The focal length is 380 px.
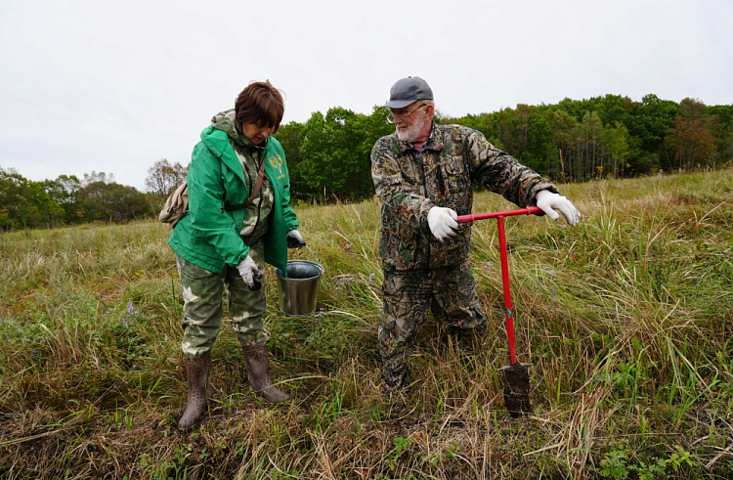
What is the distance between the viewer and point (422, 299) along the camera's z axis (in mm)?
2471

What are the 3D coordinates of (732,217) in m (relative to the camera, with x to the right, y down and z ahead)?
(4.00, -0.25, 4.12)

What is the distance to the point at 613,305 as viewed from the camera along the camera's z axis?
277 cm

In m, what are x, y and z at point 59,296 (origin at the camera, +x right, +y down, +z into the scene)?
(-2.83, 0.52, 3.47)

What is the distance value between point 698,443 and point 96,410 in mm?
3307

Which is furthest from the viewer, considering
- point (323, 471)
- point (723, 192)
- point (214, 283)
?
point (723, 192)

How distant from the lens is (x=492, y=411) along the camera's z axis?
216 cm

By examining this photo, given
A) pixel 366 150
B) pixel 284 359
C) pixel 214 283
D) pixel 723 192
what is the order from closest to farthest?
1. pixel 214 283
2. pixel 284 359
3. pixel 723 192
4. pixel 366 150

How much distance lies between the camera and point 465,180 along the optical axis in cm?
234

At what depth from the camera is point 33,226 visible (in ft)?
40.8

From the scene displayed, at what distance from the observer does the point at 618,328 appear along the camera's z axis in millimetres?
2525

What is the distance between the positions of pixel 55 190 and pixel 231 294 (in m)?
54.7

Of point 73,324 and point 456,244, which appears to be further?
point 73,324

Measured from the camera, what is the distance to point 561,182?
8.62 m

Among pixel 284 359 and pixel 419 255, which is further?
pixel 284 359

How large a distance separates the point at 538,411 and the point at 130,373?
262 cm

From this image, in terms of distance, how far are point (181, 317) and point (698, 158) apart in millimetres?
51595

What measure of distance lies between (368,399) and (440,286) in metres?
0.83

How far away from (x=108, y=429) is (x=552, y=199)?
2814 millimetres

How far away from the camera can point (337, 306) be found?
128 inches

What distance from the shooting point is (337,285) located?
3465 millimetres

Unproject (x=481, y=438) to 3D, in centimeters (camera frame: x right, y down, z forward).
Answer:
(60, 104, 197)

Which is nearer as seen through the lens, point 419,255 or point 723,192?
point 419,255
